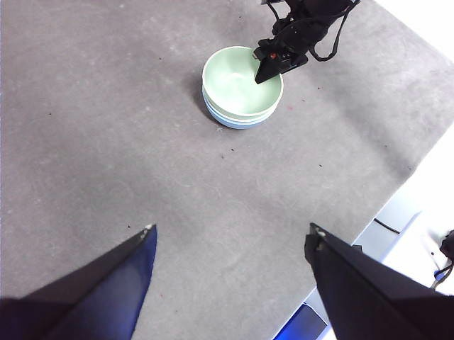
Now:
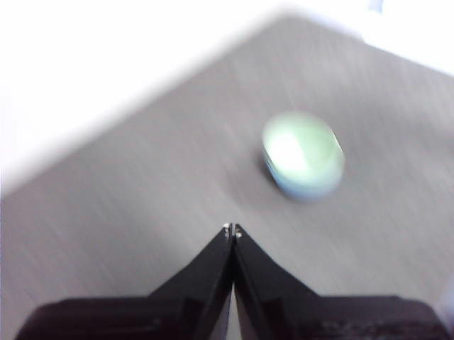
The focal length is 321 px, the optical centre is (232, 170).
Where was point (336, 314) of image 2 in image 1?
on the gripper
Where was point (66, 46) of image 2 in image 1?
out of view
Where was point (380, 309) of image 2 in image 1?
on the gripper
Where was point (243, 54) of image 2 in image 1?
out of view
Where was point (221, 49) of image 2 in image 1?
out of view
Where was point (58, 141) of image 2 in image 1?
out of view
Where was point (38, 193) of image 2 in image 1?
out of view
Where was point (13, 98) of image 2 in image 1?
out of view
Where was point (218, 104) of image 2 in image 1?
[166, 12]
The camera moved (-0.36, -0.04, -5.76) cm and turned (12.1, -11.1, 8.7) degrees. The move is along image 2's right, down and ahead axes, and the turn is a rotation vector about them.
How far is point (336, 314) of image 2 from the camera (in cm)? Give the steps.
Same point in image 1: it moves with the camera, so can't triangulate
Depth by eye ≈ 5.4 cm
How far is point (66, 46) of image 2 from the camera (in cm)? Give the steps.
Same point in image 1: out of view, so can't triangulate
Depth by eye ≈ 66.0 cm
